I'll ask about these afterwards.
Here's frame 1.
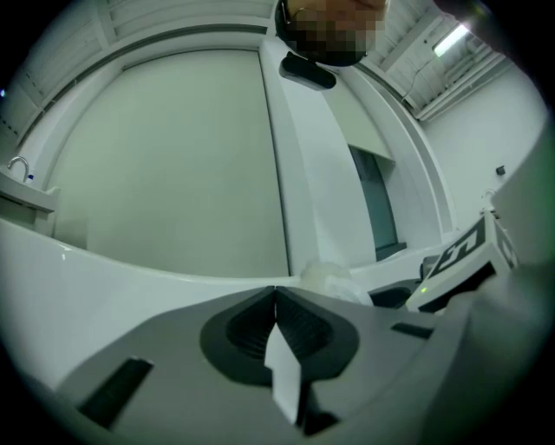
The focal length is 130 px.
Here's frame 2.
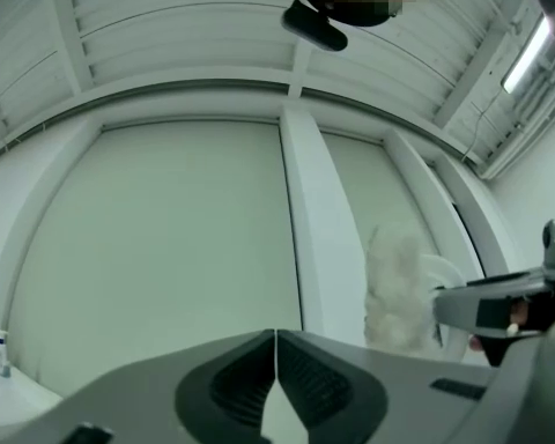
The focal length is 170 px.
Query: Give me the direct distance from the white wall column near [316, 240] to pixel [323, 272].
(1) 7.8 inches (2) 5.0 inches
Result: 2
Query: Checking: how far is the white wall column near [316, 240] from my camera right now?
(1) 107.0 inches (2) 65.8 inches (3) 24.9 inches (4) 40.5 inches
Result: 3
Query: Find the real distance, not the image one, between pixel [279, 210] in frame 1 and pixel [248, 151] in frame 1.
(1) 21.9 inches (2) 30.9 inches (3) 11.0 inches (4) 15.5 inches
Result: 3
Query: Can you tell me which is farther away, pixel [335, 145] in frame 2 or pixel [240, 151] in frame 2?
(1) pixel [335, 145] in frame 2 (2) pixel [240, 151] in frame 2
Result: 1
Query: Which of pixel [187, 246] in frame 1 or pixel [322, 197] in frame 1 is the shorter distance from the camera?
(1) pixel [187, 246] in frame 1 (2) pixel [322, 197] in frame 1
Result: 2
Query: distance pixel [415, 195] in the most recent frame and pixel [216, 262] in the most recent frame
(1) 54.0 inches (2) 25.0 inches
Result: 1
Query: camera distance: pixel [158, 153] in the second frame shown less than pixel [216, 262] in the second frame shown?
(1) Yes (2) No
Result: 2
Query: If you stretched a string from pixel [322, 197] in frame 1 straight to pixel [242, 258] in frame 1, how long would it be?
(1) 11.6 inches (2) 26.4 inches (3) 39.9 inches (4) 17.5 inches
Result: 1
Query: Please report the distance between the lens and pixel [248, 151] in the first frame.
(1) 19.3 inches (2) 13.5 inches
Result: 1
